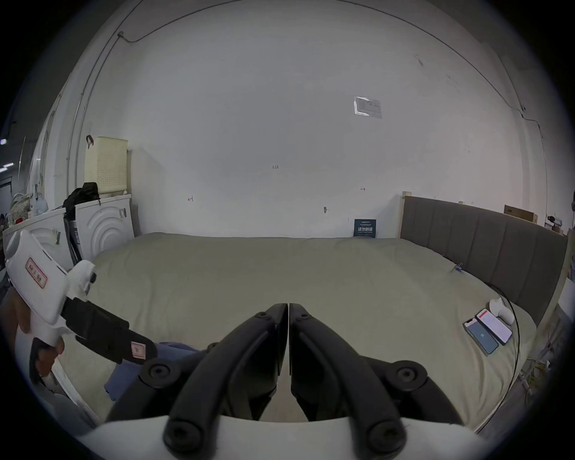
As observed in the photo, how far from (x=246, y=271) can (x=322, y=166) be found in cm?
81.6

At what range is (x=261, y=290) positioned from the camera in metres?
0.509

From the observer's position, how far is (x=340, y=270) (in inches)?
24.87

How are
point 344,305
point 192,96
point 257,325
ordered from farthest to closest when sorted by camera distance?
1. point 192,96
2. point 344,305
3. point 257,325

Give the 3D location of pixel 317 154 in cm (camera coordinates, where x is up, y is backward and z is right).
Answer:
(49.8, -104.0, 19.9)

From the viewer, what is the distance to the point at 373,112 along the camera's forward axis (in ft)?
3.110

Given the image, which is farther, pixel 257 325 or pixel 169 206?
pixel 169 206

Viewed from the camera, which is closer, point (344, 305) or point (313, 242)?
point (344, 305)

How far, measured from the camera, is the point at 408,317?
0.341m

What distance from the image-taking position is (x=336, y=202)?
1.115m

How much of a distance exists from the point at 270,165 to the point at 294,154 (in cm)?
17.1

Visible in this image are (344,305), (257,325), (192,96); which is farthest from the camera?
(192,96)

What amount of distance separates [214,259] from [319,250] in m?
0.519

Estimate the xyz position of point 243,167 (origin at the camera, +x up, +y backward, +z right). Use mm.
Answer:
(417, -1059, -295)

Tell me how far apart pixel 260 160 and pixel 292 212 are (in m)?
0.404

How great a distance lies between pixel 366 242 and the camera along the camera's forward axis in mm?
979

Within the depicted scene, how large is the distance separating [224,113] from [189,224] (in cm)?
85.3

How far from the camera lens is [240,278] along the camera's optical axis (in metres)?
0.570

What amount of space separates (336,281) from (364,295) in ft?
0.385

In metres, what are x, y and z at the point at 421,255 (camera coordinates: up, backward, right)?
(-0.128, -0.674, 0.667)

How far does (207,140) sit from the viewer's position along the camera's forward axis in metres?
1.005

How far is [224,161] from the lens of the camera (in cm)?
104.7
